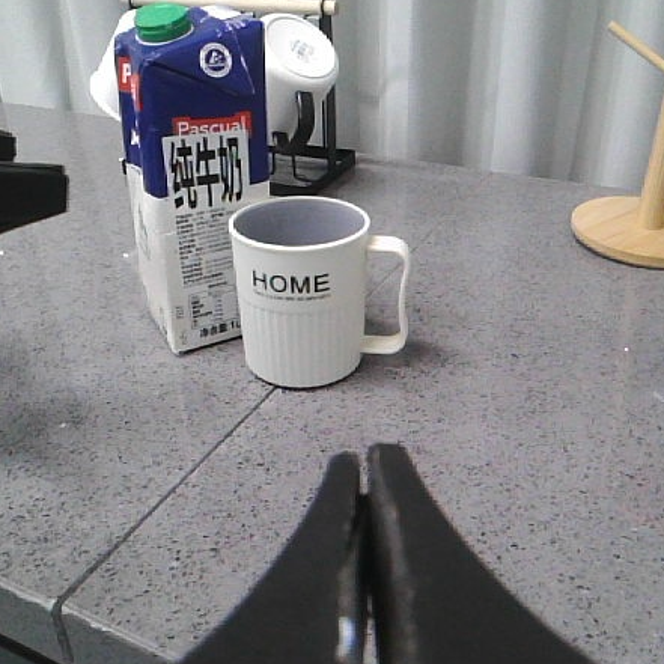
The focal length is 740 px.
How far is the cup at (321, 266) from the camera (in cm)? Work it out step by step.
Physical size ≈ 11.5 cm
Edge pixels: (313, 197), (336, 380)
Size in the image = √((336 - 313)² + (380 - 197)²) = 184 px
Depth = focal length · physical size / size in the image = 740 · 11.5 / 184 = 46.2 cm
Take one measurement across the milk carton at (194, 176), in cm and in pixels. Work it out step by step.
Physical size ≈ 20.5 cm
Edge pixels: (187, 9), (202, 345)
Size in the image = √((202 - 187)² + (345 - 9)²) = 336 px
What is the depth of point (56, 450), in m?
0.404
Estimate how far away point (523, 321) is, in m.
0.526
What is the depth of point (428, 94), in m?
0.827
